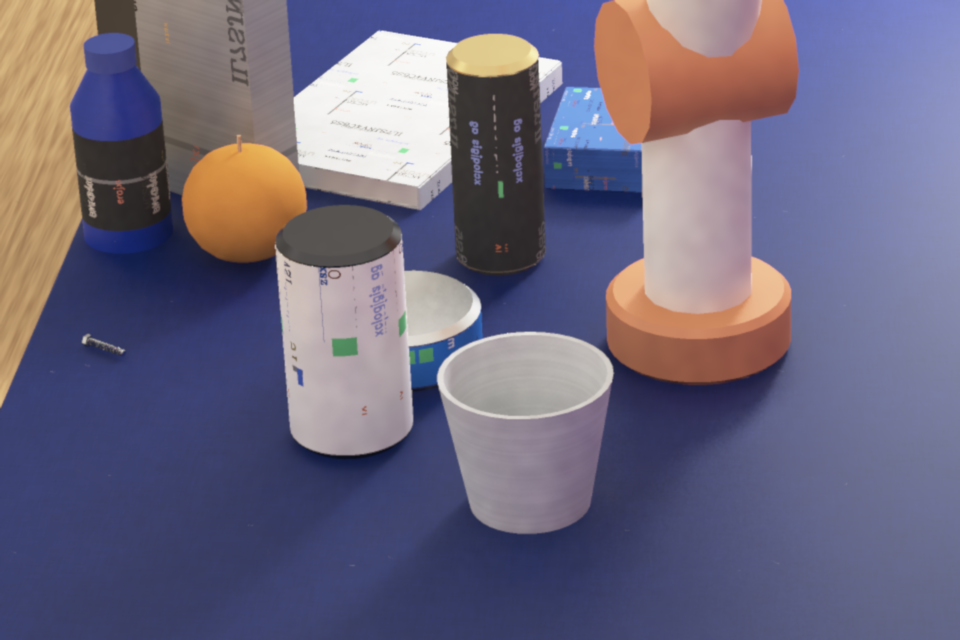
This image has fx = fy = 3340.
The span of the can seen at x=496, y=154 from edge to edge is 5 centimeters.
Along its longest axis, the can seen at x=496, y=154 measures 14 centimeters.
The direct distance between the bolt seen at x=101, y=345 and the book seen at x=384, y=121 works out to 30 centimeters.
